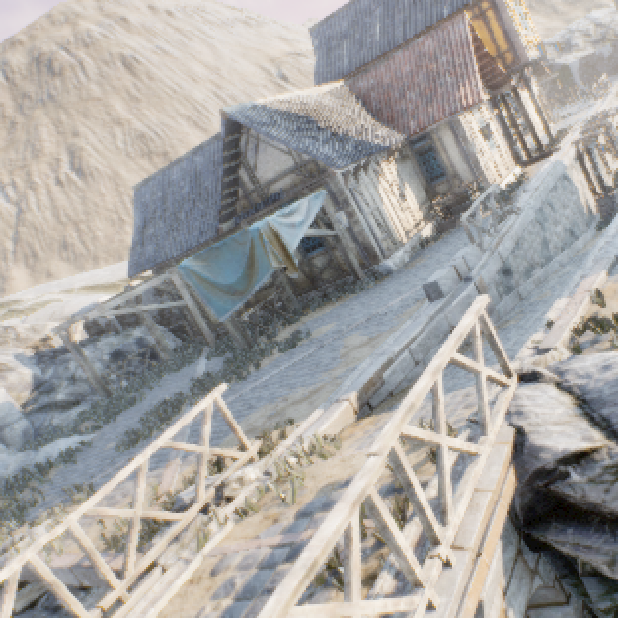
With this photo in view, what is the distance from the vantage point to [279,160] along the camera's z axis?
19.8 m

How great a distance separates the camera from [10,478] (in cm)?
1779

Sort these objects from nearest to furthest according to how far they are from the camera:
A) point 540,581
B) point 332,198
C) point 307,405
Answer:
point 540,581
point 307,405
point 332,198

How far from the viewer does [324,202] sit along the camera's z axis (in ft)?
61.8

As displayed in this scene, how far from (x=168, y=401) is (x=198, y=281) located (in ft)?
10.7

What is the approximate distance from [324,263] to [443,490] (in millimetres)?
15353

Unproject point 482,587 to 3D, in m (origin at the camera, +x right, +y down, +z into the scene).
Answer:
(1.41, 2.22, 4.95)

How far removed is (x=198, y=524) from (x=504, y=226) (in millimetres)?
11080

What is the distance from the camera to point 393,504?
600 cm

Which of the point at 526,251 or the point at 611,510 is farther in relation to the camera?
the point at 526,251

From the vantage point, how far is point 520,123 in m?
27.9

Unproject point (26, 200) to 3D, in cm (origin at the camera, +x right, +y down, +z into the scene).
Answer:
(-3283, -1334, 8402)

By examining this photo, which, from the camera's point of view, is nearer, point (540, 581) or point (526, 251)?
point (540, 581)

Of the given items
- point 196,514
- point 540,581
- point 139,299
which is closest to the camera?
point 540,581

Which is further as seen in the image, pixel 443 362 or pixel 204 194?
pixel 204 194

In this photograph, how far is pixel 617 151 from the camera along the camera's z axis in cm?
3330

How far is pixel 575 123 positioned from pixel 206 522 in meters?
30.6

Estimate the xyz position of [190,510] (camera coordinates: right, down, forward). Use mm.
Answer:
(-1400, 2527, 8523)

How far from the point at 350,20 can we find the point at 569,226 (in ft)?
48.1

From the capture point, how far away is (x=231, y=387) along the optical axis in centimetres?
1578

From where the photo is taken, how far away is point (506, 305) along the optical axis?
45.7 feet

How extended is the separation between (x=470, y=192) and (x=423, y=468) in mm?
14820

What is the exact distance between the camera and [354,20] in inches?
1119
